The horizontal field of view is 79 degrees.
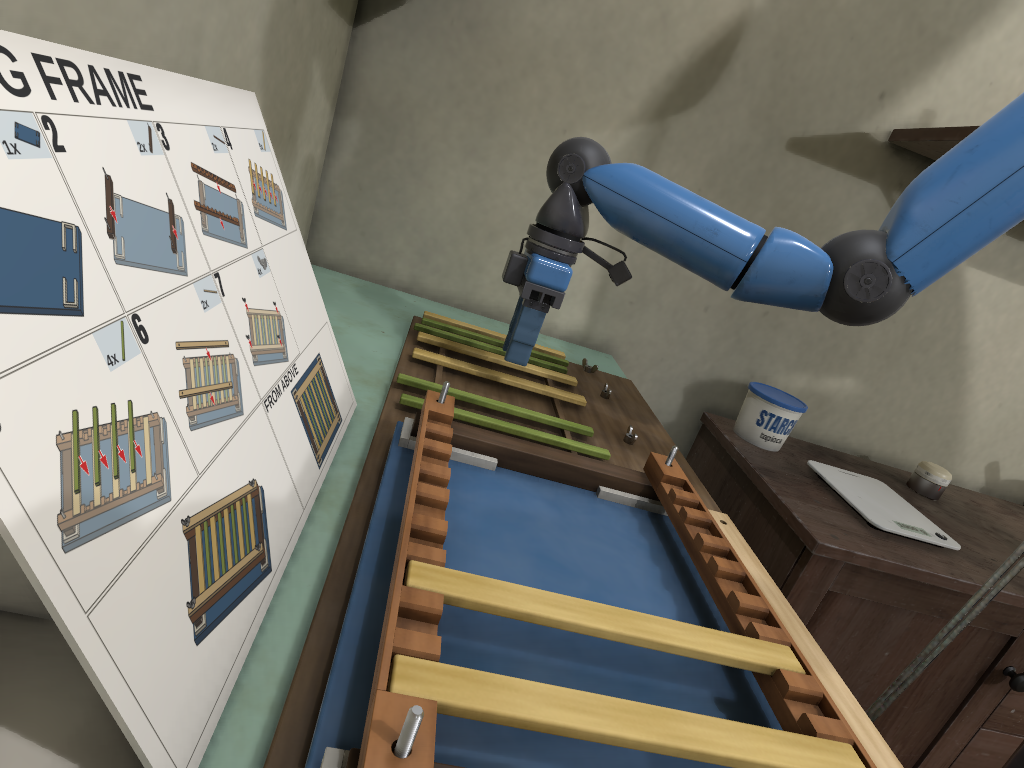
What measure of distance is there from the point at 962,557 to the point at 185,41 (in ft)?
4.05

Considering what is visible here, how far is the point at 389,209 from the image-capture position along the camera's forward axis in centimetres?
111.1

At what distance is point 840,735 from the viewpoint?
31.8 cm

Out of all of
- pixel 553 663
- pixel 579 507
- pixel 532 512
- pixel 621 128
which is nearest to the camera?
pixel 553 663

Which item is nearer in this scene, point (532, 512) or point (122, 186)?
point (122, 186)

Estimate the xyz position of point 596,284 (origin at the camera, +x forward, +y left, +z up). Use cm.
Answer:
(118.5, -16.3, 19.1)

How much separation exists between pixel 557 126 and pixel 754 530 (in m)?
0.77

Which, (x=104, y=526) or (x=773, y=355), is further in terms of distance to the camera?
(x=773, y=355)

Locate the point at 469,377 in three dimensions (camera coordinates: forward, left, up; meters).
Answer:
(0.811, 0.056, 0.009)

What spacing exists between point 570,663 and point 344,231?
939 millimetres

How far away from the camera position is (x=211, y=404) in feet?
1.13

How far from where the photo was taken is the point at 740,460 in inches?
43.66

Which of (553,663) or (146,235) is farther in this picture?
(553,663)

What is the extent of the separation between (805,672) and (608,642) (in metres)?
0.12

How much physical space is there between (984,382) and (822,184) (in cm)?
59.3

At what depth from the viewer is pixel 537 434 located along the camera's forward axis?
2.201ft

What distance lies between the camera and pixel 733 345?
124.8 cm

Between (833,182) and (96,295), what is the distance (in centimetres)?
121.9

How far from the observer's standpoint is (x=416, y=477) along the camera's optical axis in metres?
0.42

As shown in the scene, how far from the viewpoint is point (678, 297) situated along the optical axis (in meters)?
1.20

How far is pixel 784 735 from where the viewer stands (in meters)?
0.31

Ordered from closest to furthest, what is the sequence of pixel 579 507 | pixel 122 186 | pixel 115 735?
pixel 115 735 < pixel 122 186 < pixel 579 507

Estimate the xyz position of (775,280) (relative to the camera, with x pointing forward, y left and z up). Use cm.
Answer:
(62.5, -26.8, 10.5)
